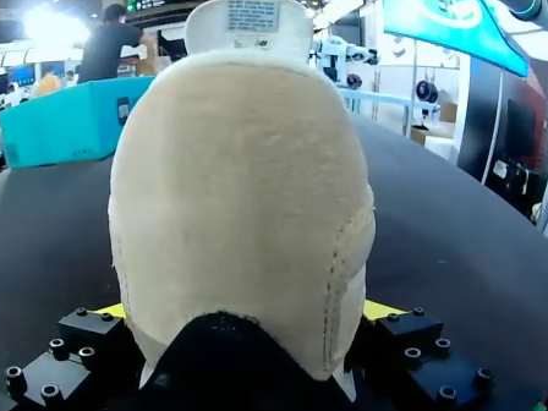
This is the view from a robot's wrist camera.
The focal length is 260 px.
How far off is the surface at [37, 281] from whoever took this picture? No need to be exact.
0.13m.
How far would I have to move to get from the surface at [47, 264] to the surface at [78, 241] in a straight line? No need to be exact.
0.04m.
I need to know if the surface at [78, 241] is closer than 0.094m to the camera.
No.
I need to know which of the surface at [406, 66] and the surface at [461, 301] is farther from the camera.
The surface at [406, 66].
